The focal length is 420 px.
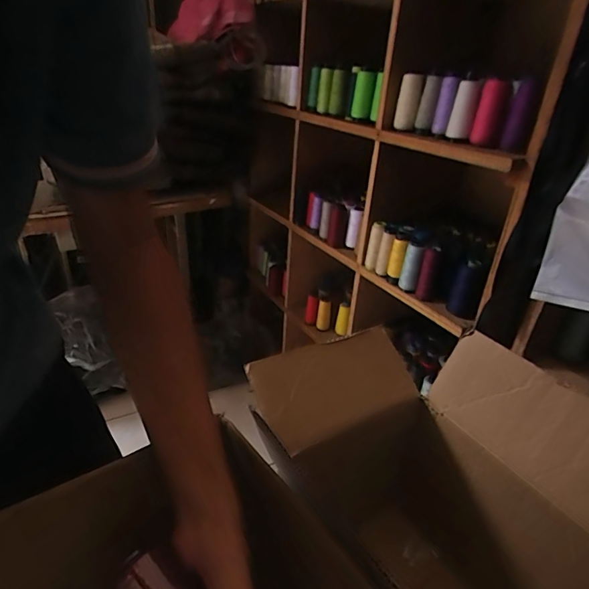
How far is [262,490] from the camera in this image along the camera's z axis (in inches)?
13.69

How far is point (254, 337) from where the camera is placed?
1.661 metres

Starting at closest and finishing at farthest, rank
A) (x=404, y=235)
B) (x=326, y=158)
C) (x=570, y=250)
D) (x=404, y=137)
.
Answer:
1. (x=570, y=250)
2. (x=404, y=137)
3. (x=404, y=235)
4. (x=326, y=158)

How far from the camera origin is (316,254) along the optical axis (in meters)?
1.312

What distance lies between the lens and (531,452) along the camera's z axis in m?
0.456

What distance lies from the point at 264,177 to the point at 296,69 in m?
0.358

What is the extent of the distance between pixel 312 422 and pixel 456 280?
0.487 m

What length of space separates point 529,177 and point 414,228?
10.70 inches

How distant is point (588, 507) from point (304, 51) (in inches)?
41.64

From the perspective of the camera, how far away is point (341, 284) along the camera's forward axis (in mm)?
1278

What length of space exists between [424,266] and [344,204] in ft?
0.973

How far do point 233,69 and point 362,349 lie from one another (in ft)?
3.433

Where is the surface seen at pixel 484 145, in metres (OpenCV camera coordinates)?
(0.327, -0.257, 0.718)

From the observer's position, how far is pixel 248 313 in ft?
5.491

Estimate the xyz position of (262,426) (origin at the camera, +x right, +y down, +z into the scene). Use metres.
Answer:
(-0.028, 0.113, 0.359)

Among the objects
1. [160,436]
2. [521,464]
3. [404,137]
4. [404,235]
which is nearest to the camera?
[160,436]

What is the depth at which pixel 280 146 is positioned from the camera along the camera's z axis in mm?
1248

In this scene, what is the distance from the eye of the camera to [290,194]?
1.247m

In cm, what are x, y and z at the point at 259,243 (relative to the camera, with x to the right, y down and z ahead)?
(-13.6, -19.8, 161.3)

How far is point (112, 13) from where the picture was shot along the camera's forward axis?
8.56 inches

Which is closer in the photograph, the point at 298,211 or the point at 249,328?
the point at 298,211

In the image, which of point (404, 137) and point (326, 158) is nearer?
point (404, 137)

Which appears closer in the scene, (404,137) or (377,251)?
(404,137)
